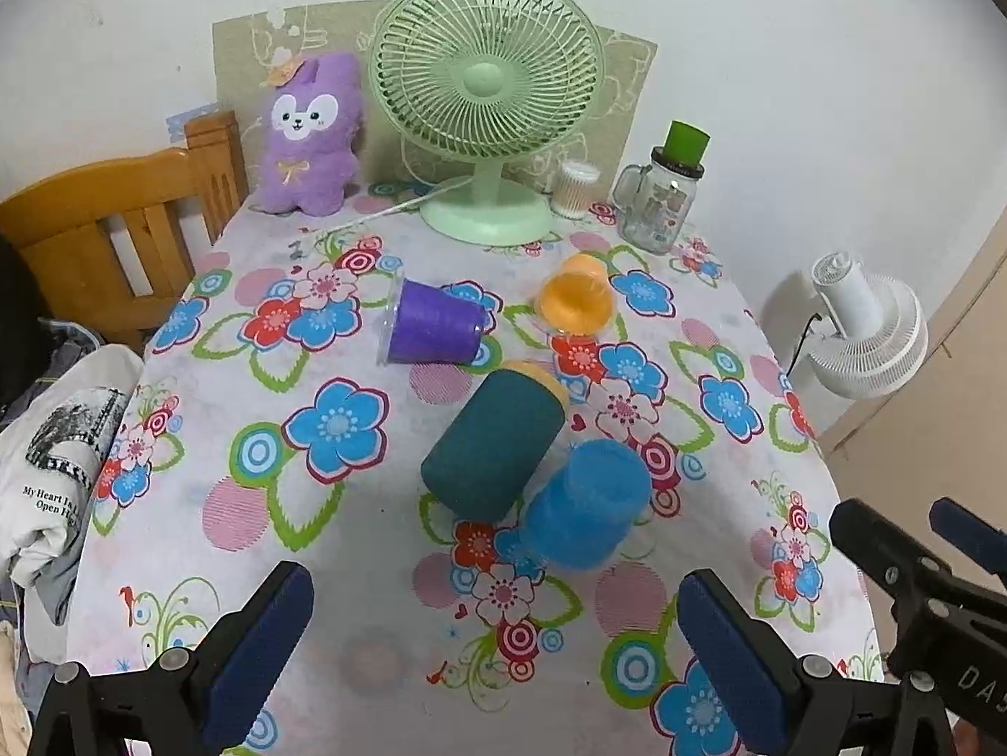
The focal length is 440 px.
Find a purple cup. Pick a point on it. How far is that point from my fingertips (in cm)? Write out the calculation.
Where the fingertips would meet: at (490, 553), depth ≈ 13.1 cm
Purple cup: at (429, 324), depth ≈ 33.7 cm
Forward = object depth − fingertip depth = 33.7 − 13.1 = 20.6 cm
Right of the fingertips ≈ -4.8 cm
Down from the fingertips ≈ -12.3 cm
Distance = √(forward² + right² + down²) = √(20.6² + (-4.8)² + (-12.3)²) = 24.5 cm
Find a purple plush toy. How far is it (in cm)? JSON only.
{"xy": [317, 109], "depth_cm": 40.2}
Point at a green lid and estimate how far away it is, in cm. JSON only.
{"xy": [686, 145], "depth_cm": 42.4}
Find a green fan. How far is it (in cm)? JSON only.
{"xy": [485, 66], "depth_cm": 28.5}
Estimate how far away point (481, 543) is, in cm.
30.3
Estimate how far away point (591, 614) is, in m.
0.284
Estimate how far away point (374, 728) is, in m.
0.224
